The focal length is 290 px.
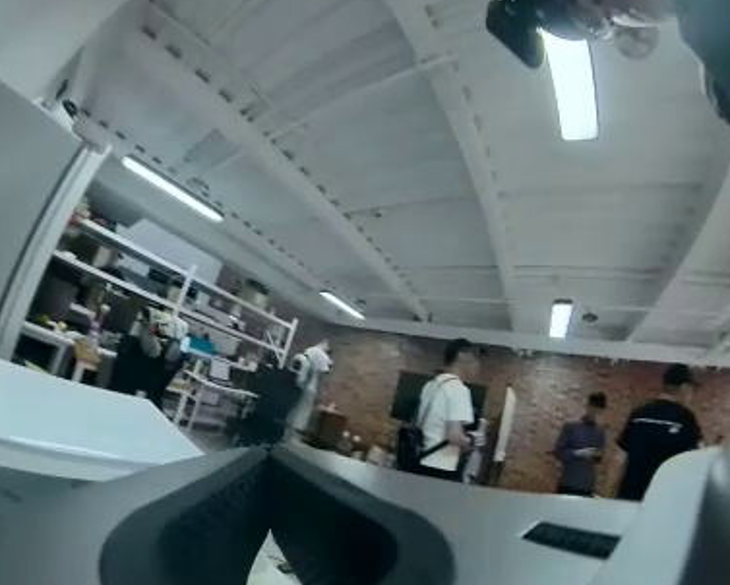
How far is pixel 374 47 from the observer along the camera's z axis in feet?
4.77

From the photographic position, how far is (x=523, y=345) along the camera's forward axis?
14.587 ft

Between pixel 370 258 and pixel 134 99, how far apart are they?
310.1 centimetres

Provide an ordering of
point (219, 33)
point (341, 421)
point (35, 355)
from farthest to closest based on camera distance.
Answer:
point (341, 421)
point (35, 355)
point (219, 33)

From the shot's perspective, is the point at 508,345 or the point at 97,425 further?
the point at 508,345

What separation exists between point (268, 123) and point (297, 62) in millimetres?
638

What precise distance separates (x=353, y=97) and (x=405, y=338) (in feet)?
13.71

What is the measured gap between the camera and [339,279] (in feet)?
16.53

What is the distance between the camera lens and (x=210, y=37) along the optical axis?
1377 mm

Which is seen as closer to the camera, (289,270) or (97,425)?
(97,425)

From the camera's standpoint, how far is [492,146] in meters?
1.96

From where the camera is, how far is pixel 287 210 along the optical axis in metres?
3.32

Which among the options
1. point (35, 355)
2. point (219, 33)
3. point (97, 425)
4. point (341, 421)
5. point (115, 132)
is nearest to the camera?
point (97, 425)

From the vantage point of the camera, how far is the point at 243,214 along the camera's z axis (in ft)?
11.93

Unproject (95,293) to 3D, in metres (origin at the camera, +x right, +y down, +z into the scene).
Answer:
(-2.587, -0.004, 2.083)

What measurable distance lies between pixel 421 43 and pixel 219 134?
1.93 m

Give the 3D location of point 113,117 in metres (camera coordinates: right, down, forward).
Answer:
(-2.446, -1.903, 2.031)

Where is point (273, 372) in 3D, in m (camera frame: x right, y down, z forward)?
(-1.064, 0.984, 3.347)

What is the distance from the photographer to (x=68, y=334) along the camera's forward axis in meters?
1.68

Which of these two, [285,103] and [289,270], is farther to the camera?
[289,270]

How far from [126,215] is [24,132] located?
4114mm

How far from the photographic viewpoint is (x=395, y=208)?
290.6 cm

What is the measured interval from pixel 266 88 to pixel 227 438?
393.4 cm
